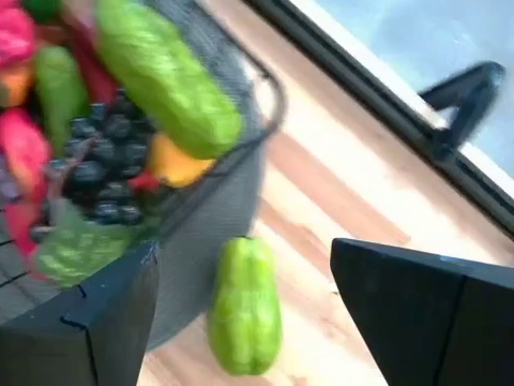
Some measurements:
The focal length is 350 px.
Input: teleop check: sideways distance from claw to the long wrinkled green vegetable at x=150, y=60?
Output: 49 millimeters to the left.
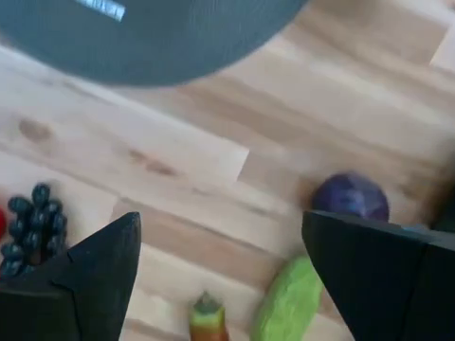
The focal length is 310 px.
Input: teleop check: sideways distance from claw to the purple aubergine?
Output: 117 millimeters to the right.
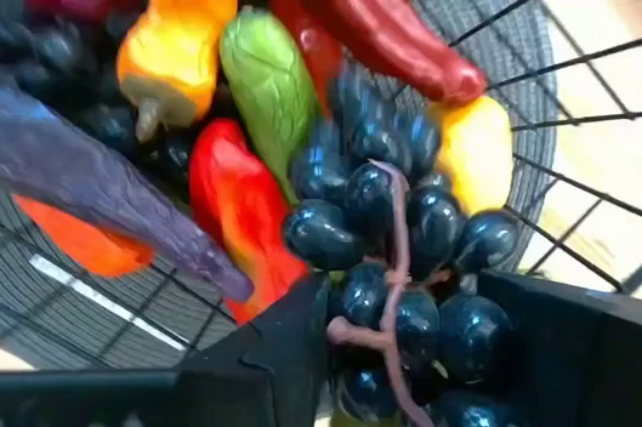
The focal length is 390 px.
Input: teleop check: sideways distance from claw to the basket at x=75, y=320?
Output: 191 millimeters to the left.
